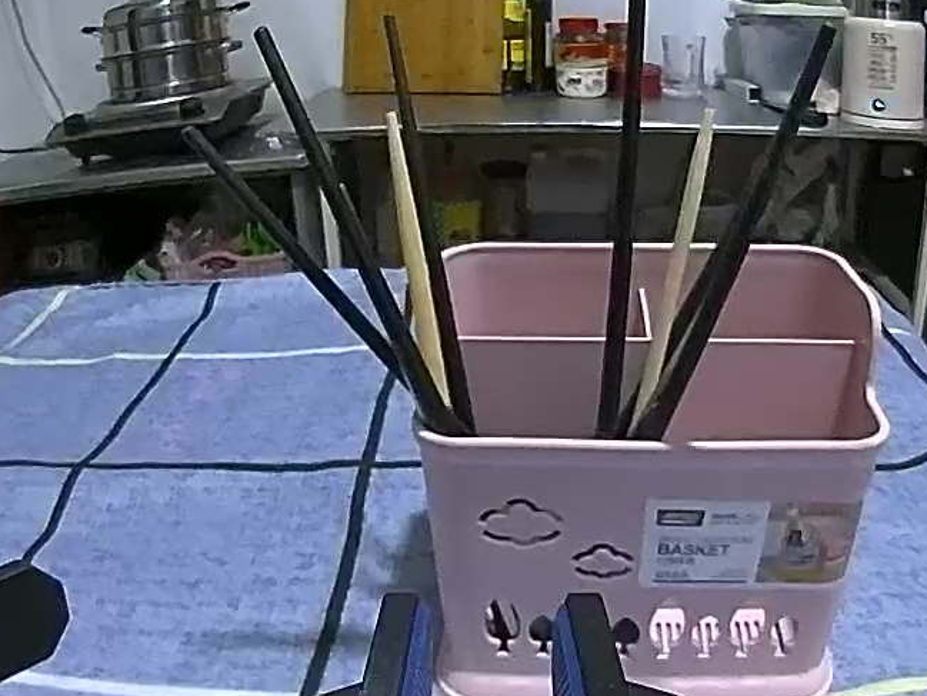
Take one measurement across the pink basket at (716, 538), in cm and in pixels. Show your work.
Physical size ≈ 13.6 cm
Edge pixels: (424, 475), (870, 475)
Size in the image = 870 - 424 = 446 px
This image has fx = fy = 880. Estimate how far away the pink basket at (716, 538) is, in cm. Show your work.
Depth = focal length * physical size / size in the image = 880 * 13.6 / 446 = 26.8 cm
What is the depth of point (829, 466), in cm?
24.8
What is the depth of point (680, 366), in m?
0.246
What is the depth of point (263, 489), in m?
0.431
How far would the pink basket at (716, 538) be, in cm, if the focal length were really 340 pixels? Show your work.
Depth = focal length * physical size / size in the image = 340 * 13.6 / 446 = 10.4 cm
